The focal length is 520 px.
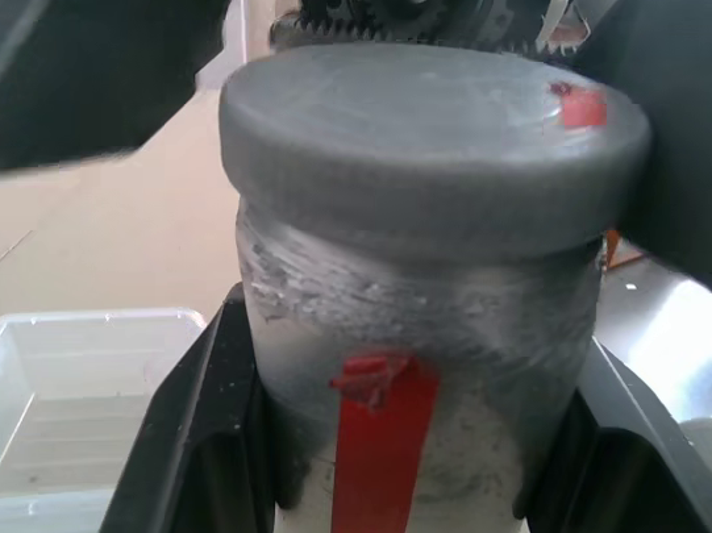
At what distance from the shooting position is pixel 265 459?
0.220 ft

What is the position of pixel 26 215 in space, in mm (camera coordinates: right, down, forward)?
(-259, -40, 393)

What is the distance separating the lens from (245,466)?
6.0 cm

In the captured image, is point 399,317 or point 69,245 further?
point 69,245

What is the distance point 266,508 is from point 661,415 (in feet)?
0.167

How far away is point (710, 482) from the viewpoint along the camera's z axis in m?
0.059

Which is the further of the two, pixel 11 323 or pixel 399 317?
pixel 11 323

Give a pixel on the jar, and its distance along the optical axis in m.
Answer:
(419,369), 0.055 m

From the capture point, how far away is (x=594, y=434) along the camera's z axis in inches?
2.44

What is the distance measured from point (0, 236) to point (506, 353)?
1.369 ft

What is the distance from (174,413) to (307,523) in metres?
0.026

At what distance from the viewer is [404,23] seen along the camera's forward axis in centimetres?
9.5

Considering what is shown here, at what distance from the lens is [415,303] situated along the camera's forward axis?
2.10 inches

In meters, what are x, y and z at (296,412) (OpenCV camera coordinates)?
(-0.007, 0.017, 0.062)

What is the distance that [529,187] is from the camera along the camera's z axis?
51 millimetres

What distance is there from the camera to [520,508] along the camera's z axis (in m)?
0.072

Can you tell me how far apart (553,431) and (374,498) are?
2.4 cm

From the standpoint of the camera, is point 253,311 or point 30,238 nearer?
point 253,311
